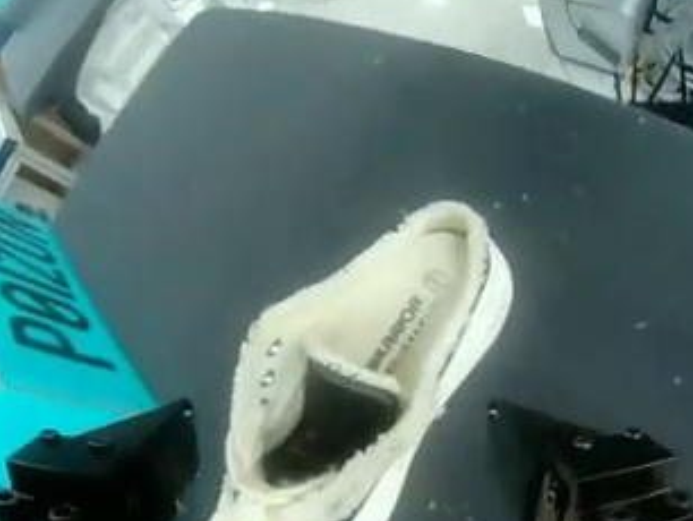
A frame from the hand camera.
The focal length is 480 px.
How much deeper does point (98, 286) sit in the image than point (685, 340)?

10.2 in

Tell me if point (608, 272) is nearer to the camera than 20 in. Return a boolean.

True

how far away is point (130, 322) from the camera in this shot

17.0 in

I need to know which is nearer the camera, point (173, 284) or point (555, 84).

Point (555, 84)

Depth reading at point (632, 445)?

2.8 in

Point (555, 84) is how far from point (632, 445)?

11.9 in

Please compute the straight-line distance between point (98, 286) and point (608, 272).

19.0 in

